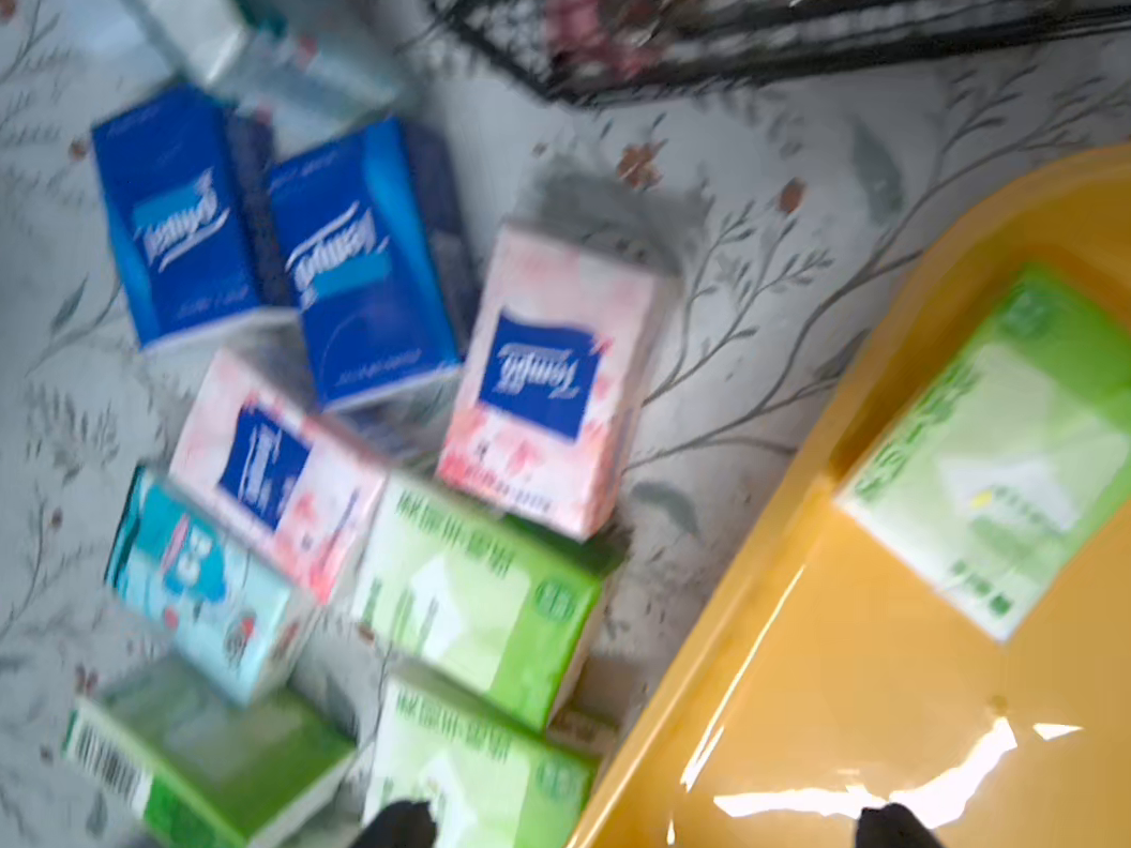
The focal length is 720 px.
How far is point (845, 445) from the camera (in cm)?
15.2
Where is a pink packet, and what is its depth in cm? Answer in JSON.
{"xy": [266, 466], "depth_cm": 23.6}
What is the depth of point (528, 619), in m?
0.216
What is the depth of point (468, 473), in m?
0.217
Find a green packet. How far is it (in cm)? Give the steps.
Location: (1058, 412)
Opposite edges: (940, 375), (1108, 519)
Size in pixels = √((1108 - 940)² + (519 - 375)²) = 221 px
True size ≈ 4.5 cm
Depth = focal length · true size / size in pixels = 720 · 4.5 / 221 = 14.7 cm
